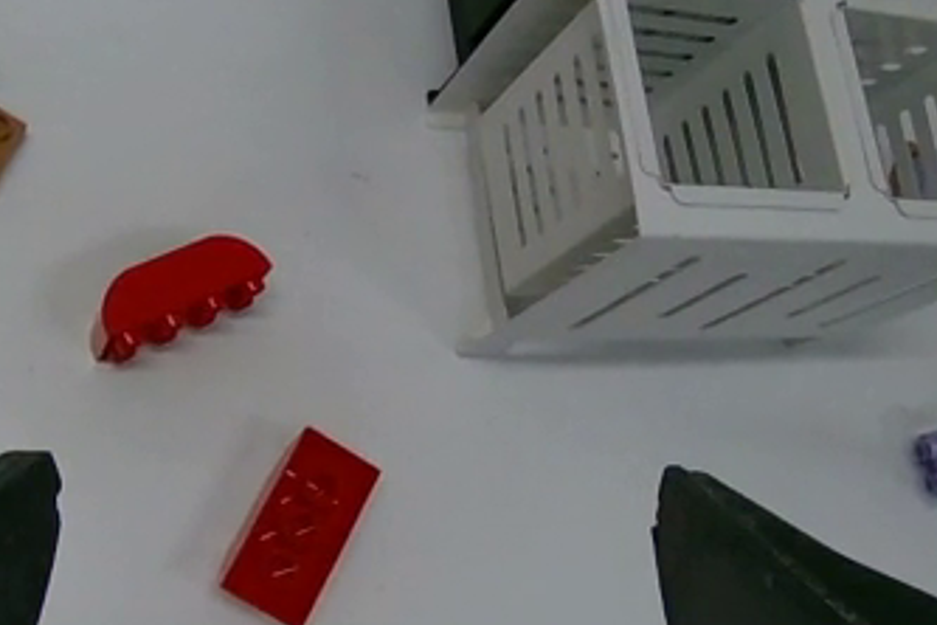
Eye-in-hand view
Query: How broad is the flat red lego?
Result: 0.032 m
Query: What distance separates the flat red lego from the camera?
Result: 0.378 m
